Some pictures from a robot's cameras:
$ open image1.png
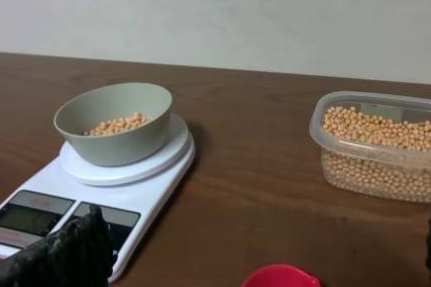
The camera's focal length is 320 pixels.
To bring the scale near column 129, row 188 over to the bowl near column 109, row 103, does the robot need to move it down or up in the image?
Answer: up
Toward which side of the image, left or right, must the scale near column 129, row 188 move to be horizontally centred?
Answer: right
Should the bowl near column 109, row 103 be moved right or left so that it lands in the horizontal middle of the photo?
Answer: right
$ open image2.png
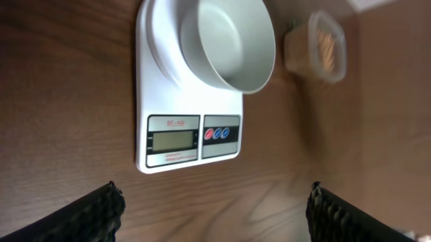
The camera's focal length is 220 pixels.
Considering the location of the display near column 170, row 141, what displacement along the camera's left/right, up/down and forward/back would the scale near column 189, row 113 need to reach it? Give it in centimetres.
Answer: left by 2.0 cm / down by 3.1 cm / back by 1.4 cm
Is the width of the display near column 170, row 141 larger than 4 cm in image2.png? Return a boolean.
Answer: false
